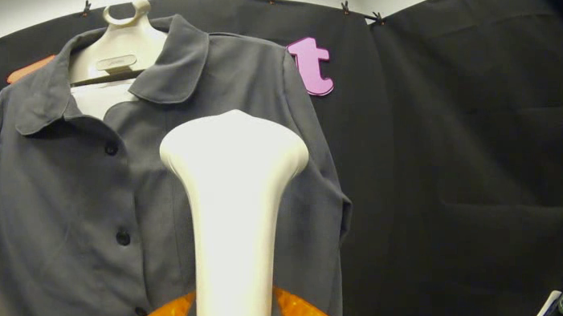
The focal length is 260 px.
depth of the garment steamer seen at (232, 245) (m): 0.109
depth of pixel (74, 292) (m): 0.165
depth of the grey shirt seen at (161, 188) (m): 0.218
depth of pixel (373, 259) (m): 0.957
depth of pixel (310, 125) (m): 0.260
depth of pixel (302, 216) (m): 0.239
